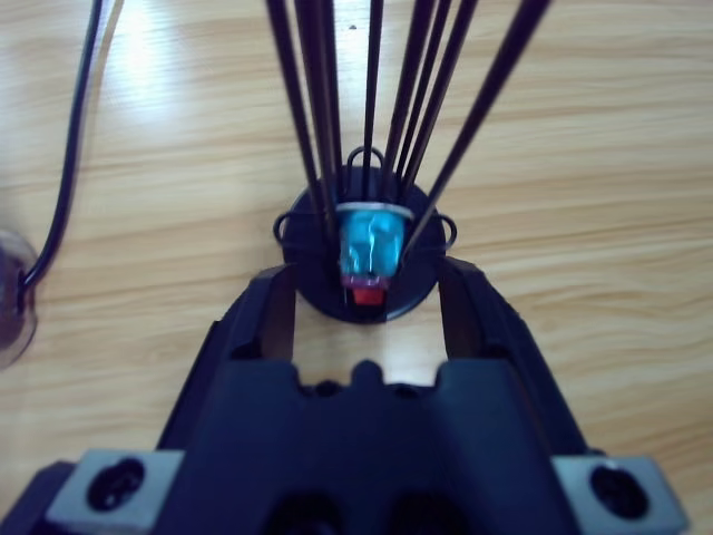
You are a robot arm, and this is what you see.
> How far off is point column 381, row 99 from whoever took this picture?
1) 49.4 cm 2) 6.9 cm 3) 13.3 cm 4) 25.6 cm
4) 25.6 cm
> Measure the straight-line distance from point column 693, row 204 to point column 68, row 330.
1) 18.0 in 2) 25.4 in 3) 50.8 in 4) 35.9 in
1) 18.0 in
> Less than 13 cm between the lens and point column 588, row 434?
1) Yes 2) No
2) No
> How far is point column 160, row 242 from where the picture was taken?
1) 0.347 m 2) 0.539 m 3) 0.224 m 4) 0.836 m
3) 0.224 m
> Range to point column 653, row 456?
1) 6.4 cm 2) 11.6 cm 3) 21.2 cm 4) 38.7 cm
3) 21.2 cm
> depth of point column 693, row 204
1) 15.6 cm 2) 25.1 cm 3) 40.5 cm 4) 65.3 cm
2) 25.1 cm
